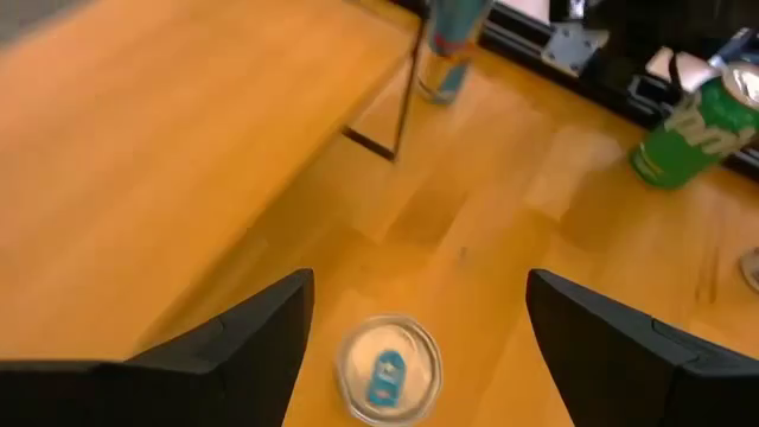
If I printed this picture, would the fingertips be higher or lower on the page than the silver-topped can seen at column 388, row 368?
In the picture, the fingertips appear higher than the silver-topped can seen at column 388, row 368.
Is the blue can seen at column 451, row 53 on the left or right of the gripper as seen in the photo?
Relative to the end effector, the blue can seen at column 451, row 53 falls on the right.
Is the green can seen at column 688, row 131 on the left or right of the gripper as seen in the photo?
Relative to the end effector, the green can seen at column 688, row 131 falls on the right.
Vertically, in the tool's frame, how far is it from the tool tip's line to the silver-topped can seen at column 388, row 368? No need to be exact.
The up/down move of the end effector in its own frame that lines it up with the silver-topped can seen at column 388, row 368 is 8 centimeters down.
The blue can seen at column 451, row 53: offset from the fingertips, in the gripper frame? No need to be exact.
The fingertips will meet the blue can seen at column 451, row 53 after a gripper-frame move of 6 centimeters right, 8 centimeters up and 31 centimeters forward.
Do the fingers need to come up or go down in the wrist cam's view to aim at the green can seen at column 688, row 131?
As shown by the wrist cam, the gripper reaches the green can seen at column 688, row 131 in aim by moving up.
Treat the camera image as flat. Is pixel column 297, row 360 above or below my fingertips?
In the camera image, pixel column 297, row 360 is below the fingertips.
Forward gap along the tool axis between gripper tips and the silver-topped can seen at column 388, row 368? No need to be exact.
The gripper's remaining advance to be level with the silver-topped can seen at column 388, row 368 is 5 centimeters.
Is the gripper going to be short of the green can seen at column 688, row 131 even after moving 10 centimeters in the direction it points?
Yes.
